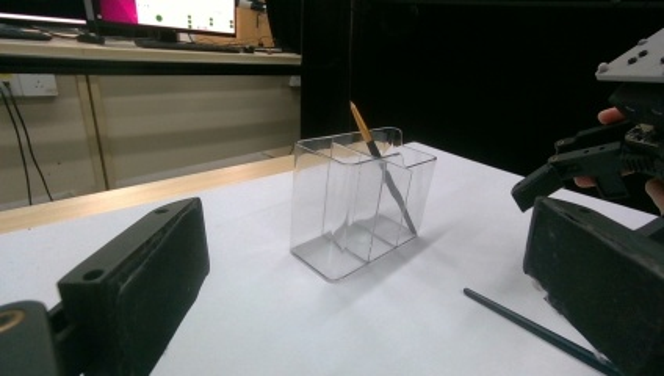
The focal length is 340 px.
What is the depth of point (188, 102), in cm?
148.3
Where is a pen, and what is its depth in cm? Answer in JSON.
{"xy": [365, 132], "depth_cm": 31.3}
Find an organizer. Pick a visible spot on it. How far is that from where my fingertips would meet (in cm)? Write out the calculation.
Where the fingertips would meet: pixel (361, 210), depth ≈ 11.4 cm
Organizer: pixel (360, 191), depth ≈ 24.9 cm
Ahead = object depth - fingertip depth = 24.9 - 11.4 = 13.5 cm
Right of the fingertips ≈ 1.1 cm
Down from the fingertips ≈ -0.5 cm
Straight-line distance = √(ahead² + right² + down²) = √(13.5² + 1.1² + (-0.5)²) = 13.6 cm
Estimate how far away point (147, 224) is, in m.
0.078
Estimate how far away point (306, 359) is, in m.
0.204
